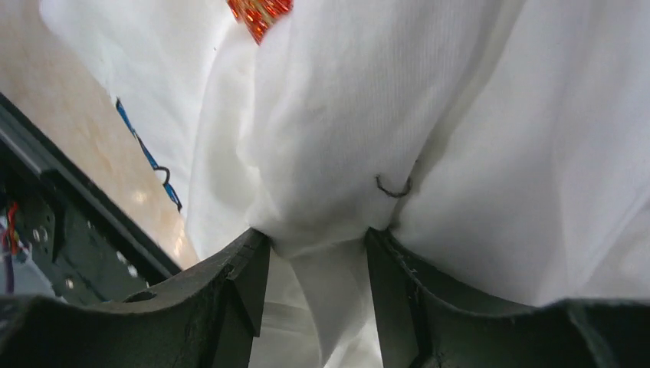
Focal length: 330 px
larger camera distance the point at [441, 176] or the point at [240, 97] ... point at [240, 97]
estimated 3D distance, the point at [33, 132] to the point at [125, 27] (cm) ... 21.6
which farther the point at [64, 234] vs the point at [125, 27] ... point at [64, 234]
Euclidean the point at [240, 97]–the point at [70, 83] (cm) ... 19.4
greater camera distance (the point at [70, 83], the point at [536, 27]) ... point at [70, 83]
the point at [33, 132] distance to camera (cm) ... 30.8
